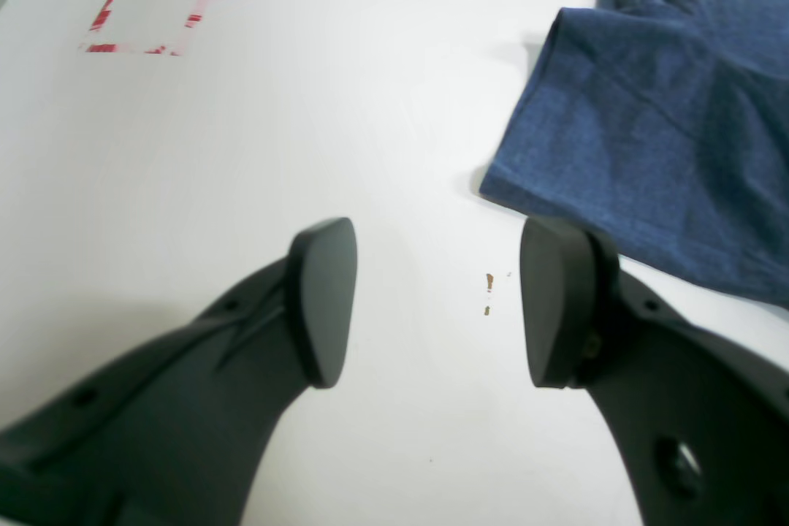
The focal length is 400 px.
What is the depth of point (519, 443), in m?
0.180
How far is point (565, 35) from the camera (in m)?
0.271
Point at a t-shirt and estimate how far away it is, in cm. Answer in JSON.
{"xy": [705, 131], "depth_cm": 24.0}
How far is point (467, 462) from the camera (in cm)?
17.8
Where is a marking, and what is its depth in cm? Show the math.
Pixel: (145, 26)
Opposite edges: (88, 28), (196, 28)
Apparent span = 196 - 88 = 108 px
Real span ≈ 8.5 cm
Depth = focal length × real span / apparent span = 400 × 8.5 / 108 = 31.5 cm
